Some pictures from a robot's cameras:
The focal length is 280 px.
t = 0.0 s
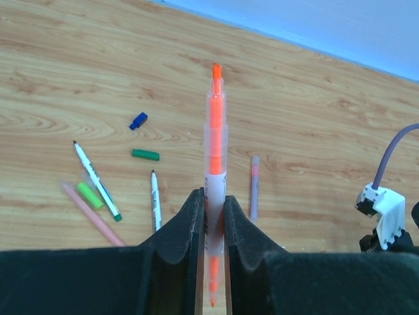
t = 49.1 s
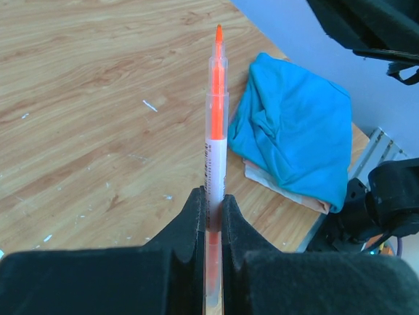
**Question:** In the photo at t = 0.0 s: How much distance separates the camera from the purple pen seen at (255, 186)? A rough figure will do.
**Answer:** The purple pen seen at (255, 186) sits 472 mm from the camera.

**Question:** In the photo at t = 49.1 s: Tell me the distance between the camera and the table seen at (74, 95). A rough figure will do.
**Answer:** Looking through the camera, the table seen at (74, 95) is about 379 mm away.

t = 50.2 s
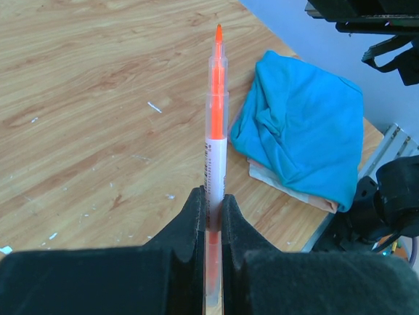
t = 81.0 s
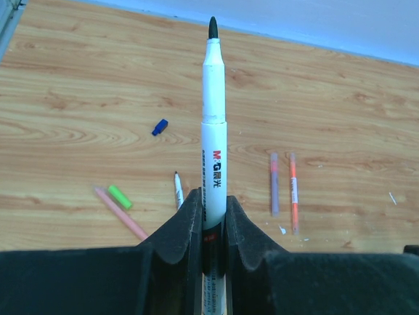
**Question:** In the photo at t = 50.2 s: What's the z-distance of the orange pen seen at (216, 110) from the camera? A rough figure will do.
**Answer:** The orange pen seen at (216, 110) has a depth from the camera of 118 mm.

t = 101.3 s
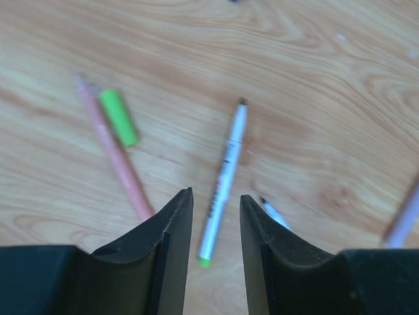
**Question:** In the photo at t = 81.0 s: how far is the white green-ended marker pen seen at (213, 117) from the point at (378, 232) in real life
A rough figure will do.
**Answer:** The Euclidean distance from the point at (378, 232) to the white green-ended marker pen seen at (213, 117) measures 511 mm.

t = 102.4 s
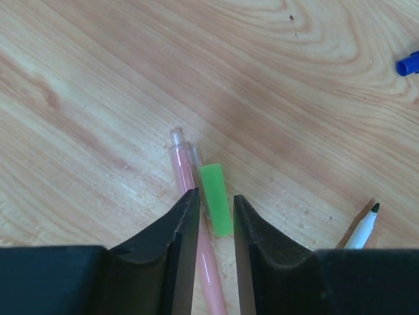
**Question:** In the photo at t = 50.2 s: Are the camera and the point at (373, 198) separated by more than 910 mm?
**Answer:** no

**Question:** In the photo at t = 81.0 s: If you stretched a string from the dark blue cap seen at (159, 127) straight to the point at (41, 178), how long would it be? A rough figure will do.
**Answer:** The segment joining the dark blue cap seen at (159, 127) and the point at (41, 178) has a length of 193 mm.

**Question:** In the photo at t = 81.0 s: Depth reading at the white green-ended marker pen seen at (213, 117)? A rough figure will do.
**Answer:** Relative to the camera, the white green-ended marker pen seen at (213, 117) sits at a depth of 103 mm.

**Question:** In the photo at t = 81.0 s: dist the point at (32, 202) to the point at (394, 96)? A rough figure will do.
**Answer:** The point at (32, 202) and the point at (394, 96) sit about 802 mm from each other.

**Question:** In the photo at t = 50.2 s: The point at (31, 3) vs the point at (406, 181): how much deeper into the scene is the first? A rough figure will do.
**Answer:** The depth of the point at (31, 3) minus the depth of the point at (406, 181) comes out to 128 mm.

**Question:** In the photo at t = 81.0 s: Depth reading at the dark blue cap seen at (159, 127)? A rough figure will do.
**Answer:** The distance from the camera to the dark blue cap seen at (159, 127) is 484 mm.

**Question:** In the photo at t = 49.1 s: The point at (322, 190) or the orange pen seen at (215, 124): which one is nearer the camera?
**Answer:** Depth-wise, of the point at (322, 190) and the orange pen seen at (215, 124), the nearer is the orange pen seen at (215, 124).

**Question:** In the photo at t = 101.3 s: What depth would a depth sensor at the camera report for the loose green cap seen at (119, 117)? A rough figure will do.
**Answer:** The z-distance from the camera to the loose green cap seen at (119, 117) is 209 mm.

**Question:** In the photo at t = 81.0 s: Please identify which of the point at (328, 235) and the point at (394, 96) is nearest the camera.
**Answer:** Of the point at (328, 235) and the point at (394, 96), the lower depth value goes to the point at (328, 235).

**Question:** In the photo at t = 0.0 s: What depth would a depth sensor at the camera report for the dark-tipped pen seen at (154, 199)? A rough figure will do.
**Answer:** The camera sees the dark-tipped pen seen at (154, 199) at a depth of 409 mm.

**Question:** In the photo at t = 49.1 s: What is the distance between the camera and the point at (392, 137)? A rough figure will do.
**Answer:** From the lens, the point at (392, 137) is about 646 mm away.

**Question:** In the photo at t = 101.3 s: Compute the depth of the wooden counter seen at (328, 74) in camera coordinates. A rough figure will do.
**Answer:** The wooden counter seen at (328, 74) sits 229 mm from the camera.

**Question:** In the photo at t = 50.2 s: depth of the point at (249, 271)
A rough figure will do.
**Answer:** The point at (249, 271) sits 32 mm from the camera.

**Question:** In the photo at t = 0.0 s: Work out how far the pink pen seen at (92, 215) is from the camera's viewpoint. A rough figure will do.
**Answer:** Along the camera's viewing axis, the pink pen seen at (92, 215) is 373 mm out.

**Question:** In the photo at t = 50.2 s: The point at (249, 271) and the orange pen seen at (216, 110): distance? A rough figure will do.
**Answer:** Going straight from the point at (249, 271) to the orange pen seen at (216, 110) covers 91 mm.

